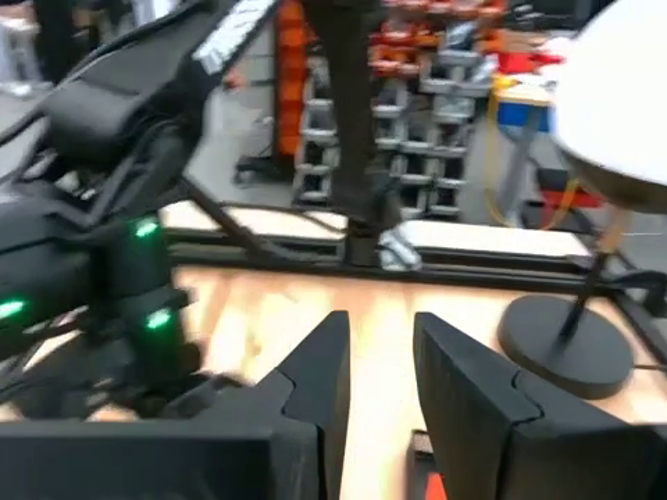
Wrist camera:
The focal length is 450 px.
Query: which is deeper pixel (40, 475) or pixel (395, 422)
Result: pixel (395, 422)
Query: What's the range from the camera to pixel (417, 192)?
Result: 2275 millimeters
Query: Give me the range from the camera to pixel (363, 42).
Result: 420 millimeters
Query: Does the gap between the lens and pixel (528, 361) exceed 700 millimeters? Yes or no?
Result: no
Query: Where along the depth axis is pixel (361, 178), counting from the camera?
Result: 541 millimeters
Query: What distance separates pixel (361, 178) from pixel (40, 475)?
Result: 520 millimeters
Query: i need the depth for pixel (34, 329)
Result: 215 millimeters
